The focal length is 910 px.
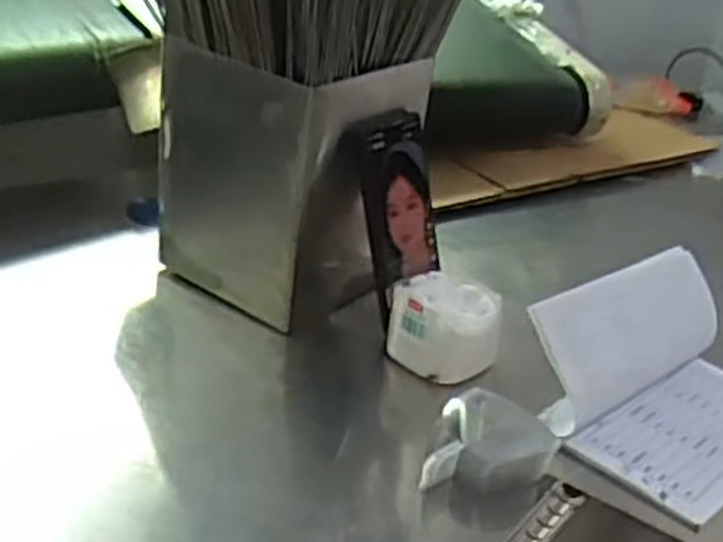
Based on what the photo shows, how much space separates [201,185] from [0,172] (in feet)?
0.80

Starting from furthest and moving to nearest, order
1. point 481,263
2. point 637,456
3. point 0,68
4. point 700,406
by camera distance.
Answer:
1. point 481,263
2. point 0,68
3. point 700,406
4. point 637,456

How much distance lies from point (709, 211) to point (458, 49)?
35.4cm

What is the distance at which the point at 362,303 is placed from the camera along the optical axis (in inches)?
30.76

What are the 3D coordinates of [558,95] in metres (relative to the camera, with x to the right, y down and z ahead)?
(0.238, -0.212, 1.103)

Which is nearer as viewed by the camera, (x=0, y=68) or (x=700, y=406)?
(x=700, y=406)

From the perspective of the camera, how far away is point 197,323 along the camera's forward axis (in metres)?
0.72

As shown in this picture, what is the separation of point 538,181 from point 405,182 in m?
0.35

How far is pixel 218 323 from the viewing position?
72.8 cm

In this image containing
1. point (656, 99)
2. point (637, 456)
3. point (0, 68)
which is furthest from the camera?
point (656, 99)

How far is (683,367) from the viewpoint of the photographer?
0.69 m

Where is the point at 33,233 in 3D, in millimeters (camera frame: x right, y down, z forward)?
(-329, -38, 906)

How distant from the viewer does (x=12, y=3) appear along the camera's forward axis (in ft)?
2.81

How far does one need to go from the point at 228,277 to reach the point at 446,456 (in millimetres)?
268

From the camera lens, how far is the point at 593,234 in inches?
38.92

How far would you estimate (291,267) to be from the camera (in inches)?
27.26

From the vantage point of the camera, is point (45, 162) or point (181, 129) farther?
point (45, 162)

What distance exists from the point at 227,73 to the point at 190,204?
0.413ft

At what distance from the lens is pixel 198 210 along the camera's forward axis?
72.8 centimetres

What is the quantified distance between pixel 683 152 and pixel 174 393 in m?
0.82

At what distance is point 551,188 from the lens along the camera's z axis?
1.04m

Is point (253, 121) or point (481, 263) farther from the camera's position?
point (481, 263)

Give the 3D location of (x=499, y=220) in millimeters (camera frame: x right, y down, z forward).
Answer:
(147, -54, 969)
